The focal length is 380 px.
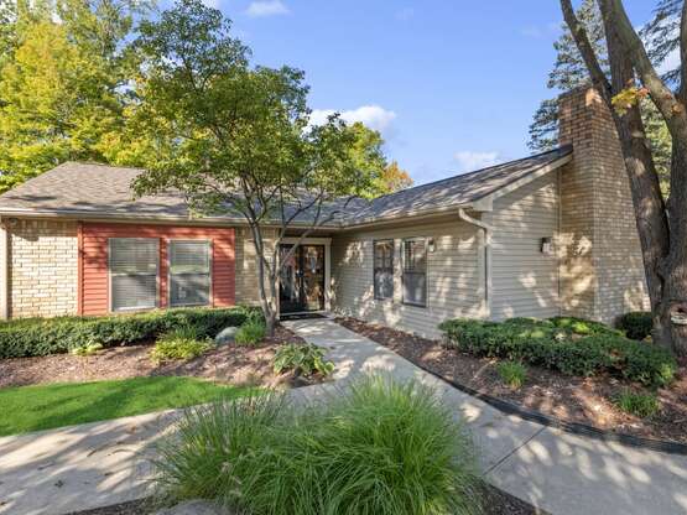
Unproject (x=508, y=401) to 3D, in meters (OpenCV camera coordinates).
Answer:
(1.96, 1.72, 4.52)

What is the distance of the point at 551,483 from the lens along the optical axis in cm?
302

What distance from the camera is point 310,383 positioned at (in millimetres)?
5470

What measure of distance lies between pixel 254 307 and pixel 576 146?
25.7 ft

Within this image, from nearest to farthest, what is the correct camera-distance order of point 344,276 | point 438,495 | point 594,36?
point 438,495
point 344,276
point 594,36

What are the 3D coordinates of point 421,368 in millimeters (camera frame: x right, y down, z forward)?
(1249, 1779, 6097)

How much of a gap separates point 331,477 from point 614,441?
3097mm

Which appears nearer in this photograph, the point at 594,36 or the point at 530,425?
the point at 530,425

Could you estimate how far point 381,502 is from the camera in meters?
2.09

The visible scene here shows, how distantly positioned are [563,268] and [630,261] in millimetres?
1537

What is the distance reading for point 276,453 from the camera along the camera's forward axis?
2273mm

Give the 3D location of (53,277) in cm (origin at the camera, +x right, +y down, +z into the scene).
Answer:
(-625, 44, 814)

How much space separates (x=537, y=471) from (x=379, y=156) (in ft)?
19.7

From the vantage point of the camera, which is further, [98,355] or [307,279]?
[307,279]

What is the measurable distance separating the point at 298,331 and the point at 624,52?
25.8 ft

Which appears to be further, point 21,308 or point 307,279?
point 307,279

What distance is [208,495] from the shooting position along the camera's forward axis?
2.38 metres

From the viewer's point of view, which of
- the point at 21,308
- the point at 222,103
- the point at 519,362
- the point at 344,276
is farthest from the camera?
the point at 344,276

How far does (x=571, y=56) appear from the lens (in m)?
25.3

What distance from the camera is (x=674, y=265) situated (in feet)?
18.0

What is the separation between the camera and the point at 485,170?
30.5 feet

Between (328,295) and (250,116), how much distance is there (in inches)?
255

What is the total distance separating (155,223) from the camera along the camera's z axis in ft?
29.2
